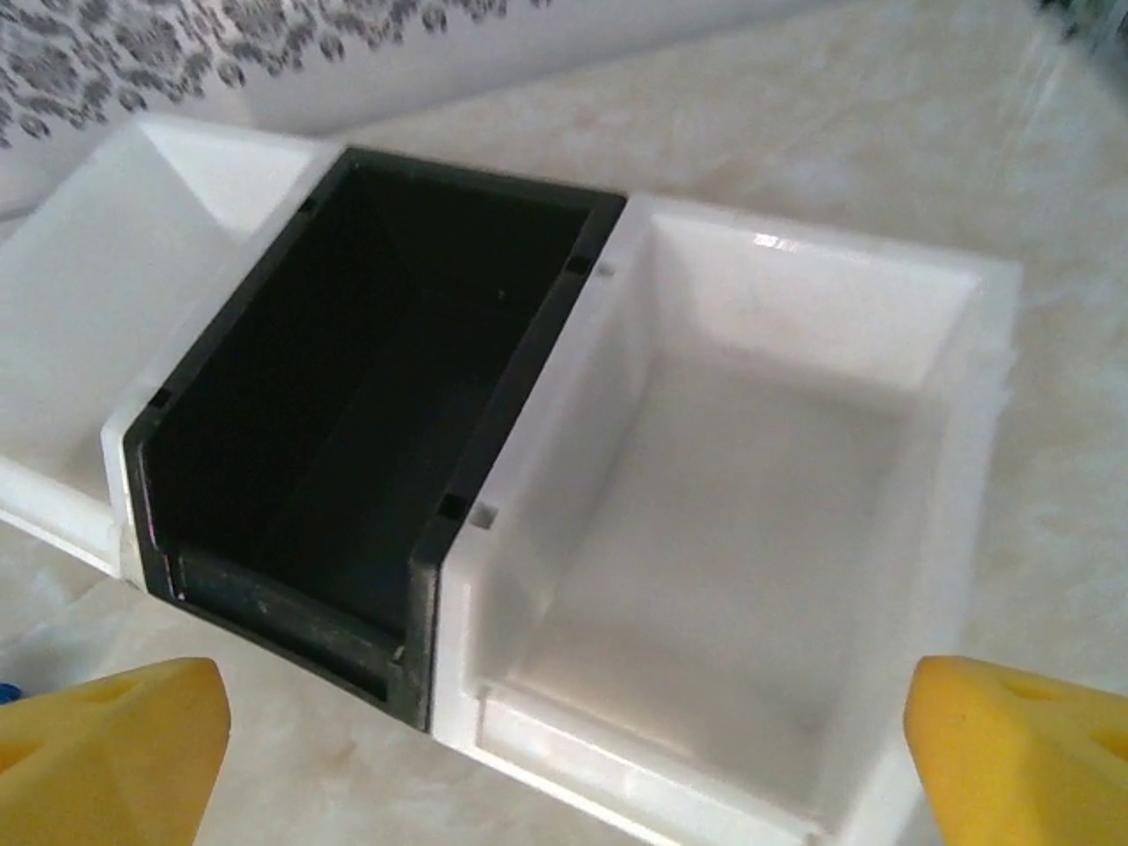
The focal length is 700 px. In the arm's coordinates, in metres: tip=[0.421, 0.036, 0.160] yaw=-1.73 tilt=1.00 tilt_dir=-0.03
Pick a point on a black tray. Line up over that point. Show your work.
Black tray: at (355, 425)
Going straight down, the gripper lands at: (642, 765)
Offset right in the image ~ -0.120 m
Offset up in the image ~ 0.139 m
Image right, in the arm's axes = (cos(yaw), sin(yaw)) = (cos(-1.73), sin(-1.73)) = (-0.159, -0.987)
Image up, in the arm's axes = (-sin(yaw), cos(yaw)) = (0.987, -0.159)
Move = offset right * image right + offset up * image up = -0.120 * (-0.159, -0.987) + 0.139 * (0.987, -0.159) = (0.156, 0.096) m
Goal = tip + move = (0.421, 0.036) + (0.156, 0.096) = (0.577, 0.132) m
Length of the move = sqrt(0.156**2 + 0.096**2) = 0.183 m
Lined up already (within 0.02 m)? 0.183 >= 0.02, so no
